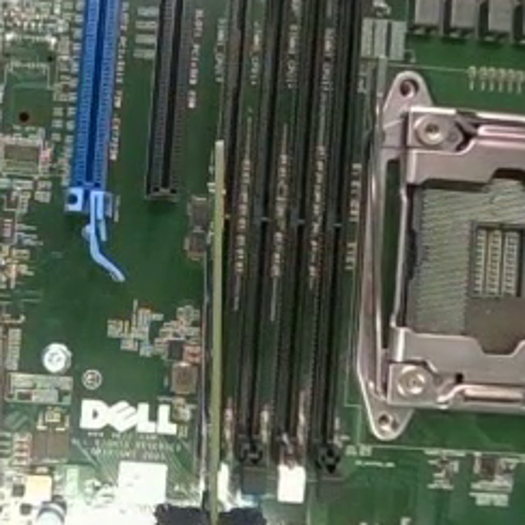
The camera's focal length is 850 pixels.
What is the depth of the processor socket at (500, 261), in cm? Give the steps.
Actual size ≈ 8.3 cm
Edges: (492, 411), (508, 115)
Apparent size = √((508 - 492)² + (411 - 115)²) = 296 px
Depth = focal length × actual size / apparent size = 850 × 8.3 / 296 = 23.8 cm
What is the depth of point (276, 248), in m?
0.235
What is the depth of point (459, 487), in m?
0.238
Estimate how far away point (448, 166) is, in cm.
23.2
